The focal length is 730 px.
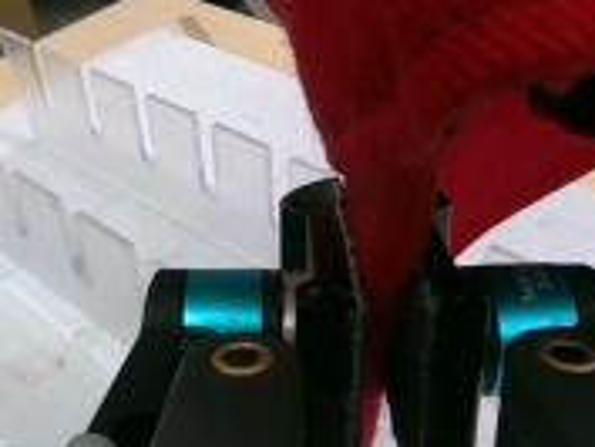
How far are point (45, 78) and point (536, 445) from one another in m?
0.333

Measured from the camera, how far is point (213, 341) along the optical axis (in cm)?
7.6

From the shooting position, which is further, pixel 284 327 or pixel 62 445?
pixel 62 445

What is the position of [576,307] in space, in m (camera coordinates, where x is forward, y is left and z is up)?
(0.084, -0.032, -0.010)

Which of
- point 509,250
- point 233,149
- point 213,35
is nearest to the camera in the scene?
point 233,149

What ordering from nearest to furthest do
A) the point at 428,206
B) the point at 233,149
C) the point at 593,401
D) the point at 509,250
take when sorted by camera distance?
the point at 593,401, the point at 428,206, the point at 233,149, the point at 509,250

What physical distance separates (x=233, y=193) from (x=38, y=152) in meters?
0.145

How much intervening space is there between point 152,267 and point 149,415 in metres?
0.162

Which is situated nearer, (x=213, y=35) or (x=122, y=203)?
(x=122, y=203)

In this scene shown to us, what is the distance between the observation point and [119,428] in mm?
74

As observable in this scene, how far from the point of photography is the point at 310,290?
8.7 cm

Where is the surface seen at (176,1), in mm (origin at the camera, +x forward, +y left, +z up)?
(563, 94, 172)

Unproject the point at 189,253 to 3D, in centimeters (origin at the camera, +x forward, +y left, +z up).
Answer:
(32.0, 4.7, -1.3)

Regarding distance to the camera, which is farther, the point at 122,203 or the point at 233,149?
the point at 122,203

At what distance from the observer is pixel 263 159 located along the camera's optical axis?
0.881 feet

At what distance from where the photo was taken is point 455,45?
0.061 m

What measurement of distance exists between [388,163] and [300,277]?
2.2cm

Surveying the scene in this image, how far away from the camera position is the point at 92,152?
36.5 centimetres

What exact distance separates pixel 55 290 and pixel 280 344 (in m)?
0.250

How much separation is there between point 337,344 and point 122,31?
1.591ft

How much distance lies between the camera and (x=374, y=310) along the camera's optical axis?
93mm

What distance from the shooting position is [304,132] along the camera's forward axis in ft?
1.283

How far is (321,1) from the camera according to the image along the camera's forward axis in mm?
73
